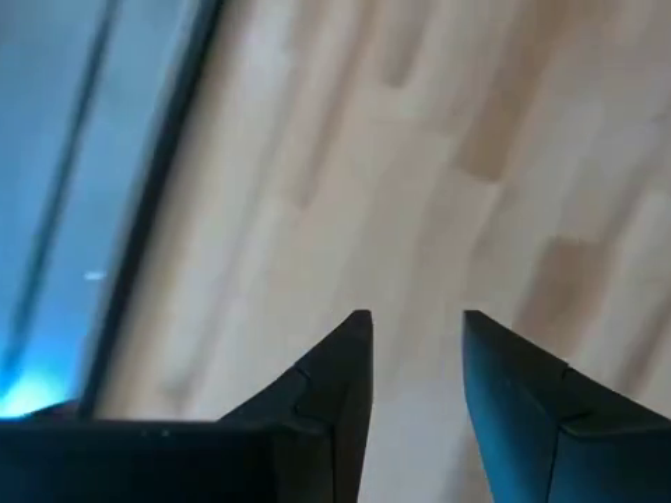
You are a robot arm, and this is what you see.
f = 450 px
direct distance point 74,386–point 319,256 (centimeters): 29.0
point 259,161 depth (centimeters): 39.1
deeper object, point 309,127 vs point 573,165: point 309,127
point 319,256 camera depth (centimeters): 36.6
